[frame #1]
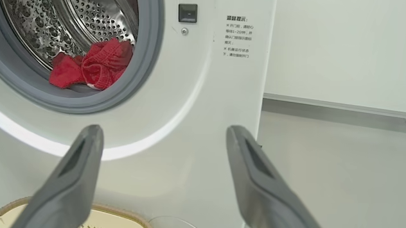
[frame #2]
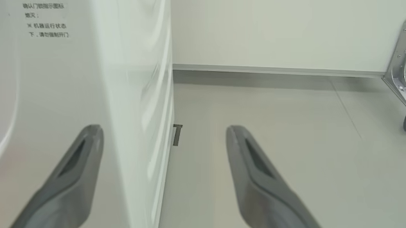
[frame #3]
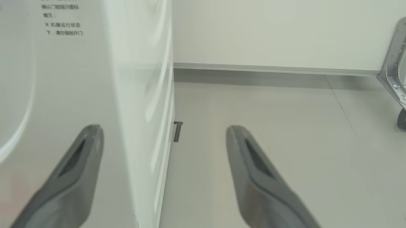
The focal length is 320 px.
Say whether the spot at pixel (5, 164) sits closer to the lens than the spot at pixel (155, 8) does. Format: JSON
{"result": true}

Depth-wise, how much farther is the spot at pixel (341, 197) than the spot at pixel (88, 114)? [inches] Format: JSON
{"result_in": 15.8}

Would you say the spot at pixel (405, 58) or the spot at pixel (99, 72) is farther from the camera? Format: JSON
{"result": "spot at pixel (405, 58)"}

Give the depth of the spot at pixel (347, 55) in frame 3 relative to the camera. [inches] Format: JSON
{"result_in": 37.6}

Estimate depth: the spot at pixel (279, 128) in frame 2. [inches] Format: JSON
{"result_in": 33.8}

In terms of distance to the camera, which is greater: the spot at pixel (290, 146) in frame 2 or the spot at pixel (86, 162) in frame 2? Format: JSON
{"result": "spot at pixel (290, 146) in frame 2"}

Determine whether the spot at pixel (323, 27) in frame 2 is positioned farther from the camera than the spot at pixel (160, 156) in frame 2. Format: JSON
{"result": true}

